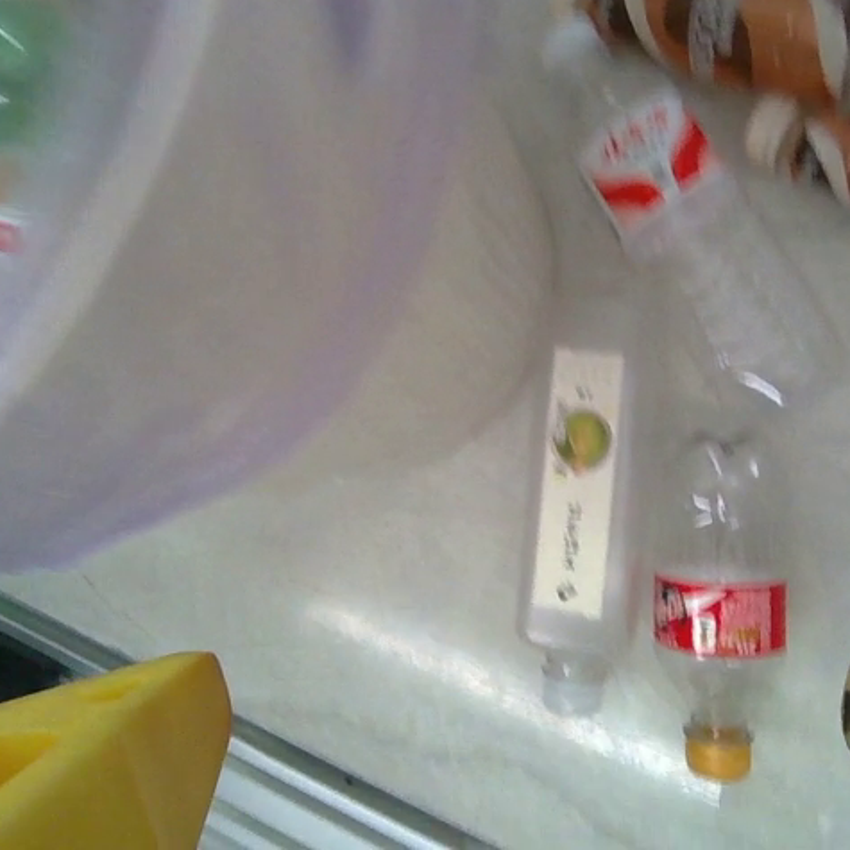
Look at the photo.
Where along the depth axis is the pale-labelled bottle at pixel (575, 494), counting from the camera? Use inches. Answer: Looks like 12.9in.
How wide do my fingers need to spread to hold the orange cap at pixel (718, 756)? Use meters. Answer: 0.029m wide.
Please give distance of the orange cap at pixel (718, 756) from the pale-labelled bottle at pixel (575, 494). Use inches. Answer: Best guess: 5.3in.
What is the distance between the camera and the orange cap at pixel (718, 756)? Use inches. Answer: Looks like 12.6in.
